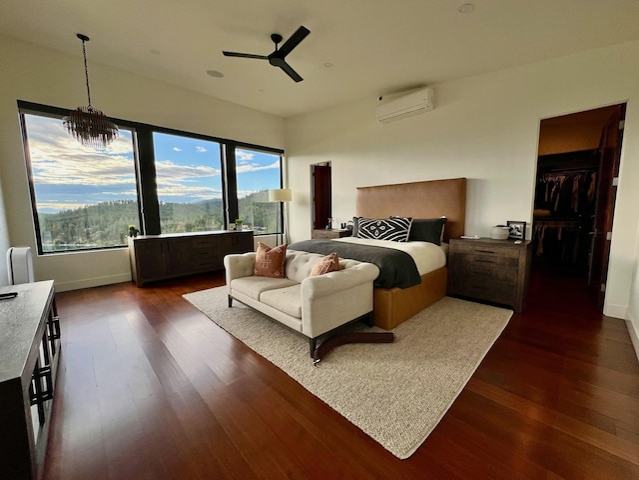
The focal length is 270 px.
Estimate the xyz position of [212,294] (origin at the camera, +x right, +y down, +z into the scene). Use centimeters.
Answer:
(-149, 76, 371)

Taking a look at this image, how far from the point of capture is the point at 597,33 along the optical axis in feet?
8.73

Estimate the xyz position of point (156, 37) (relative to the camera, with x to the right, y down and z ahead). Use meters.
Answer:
(-1.86, -2.31, 3.05)

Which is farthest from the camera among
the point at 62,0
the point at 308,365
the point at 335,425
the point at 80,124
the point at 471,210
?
the point at 471,210

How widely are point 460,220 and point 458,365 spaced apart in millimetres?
2393

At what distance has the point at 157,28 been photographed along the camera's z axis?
2875 mm

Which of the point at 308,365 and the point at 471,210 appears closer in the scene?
the point at 308,365

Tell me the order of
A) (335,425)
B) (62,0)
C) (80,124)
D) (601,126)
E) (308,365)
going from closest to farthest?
(335,425), (308,365), (62,0), (80,124), (601,126)

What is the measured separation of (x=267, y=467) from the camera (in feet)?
4.09

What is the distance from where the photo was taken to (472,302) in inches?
129

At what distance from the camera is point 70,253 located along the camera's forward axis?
3.86m

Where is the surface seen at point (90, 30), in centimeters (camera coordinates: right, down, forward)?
(-255, -232, 297)

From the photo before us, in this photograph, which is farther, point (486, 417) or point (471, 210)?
point (471, 210)

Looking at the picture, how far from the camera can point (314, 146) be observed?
5660 millimetres

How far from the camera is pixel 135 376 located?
1.93m

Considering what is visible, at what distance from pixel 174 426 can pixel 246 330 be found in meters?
1.15

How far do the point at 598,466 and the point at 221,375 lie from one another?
6.96 ft

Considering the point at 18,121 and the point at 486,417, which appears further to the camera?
the point at 18,121

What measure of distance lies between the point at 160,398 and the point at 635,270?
4.35 m

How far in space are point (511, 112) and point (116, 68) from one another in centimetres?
553

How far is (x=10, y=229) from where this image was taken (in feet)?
11.0

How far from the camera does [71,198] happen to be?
12.7ft

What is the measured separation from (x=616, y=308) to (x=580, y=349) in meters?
1.24
